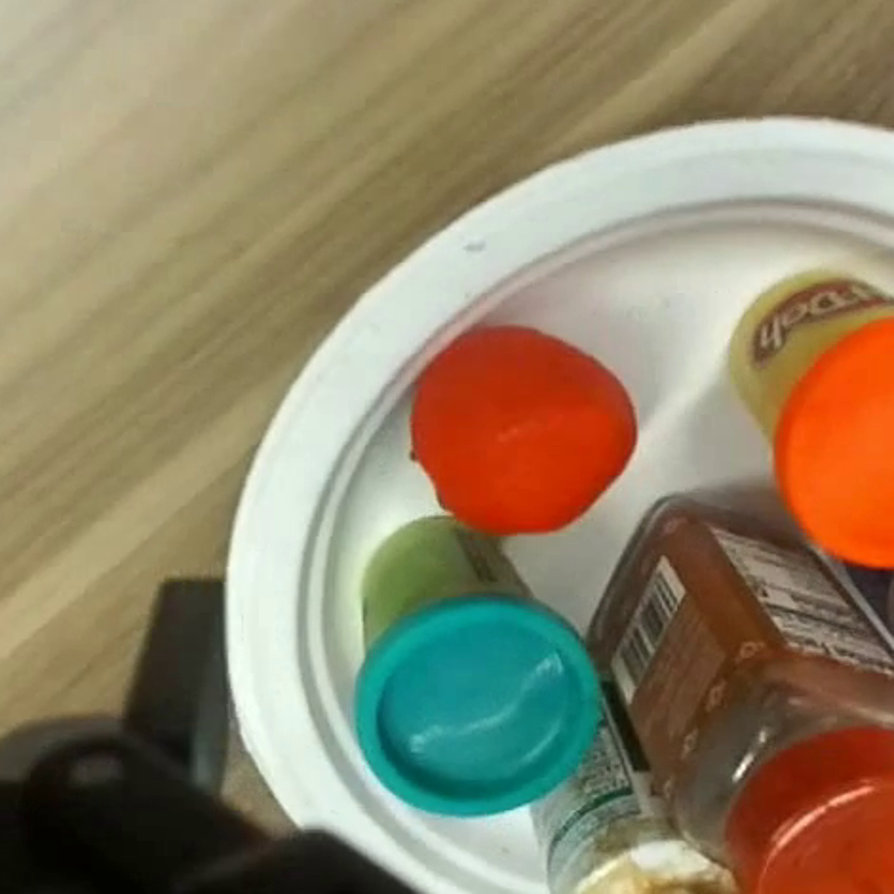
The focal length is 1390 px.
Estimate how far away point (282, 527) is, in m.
0.306
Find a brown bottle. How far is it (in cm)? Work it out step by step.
Location: (786, 721)
Edge pixels: (676, 824), (890, 651)
Apparent span = √((890 − 676)² + (824 − 651)²) = 275 px
True span ≈ 5.1 cm
Depth = focal length × true span / apparent span = 1390 × 5.1 / 275 = 25.8 cm
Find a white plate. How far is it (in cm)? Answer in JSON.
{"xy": [626, 252], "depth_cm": 30.2}
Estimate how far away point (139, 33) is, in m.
0.284
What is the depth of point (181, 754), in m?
0.125
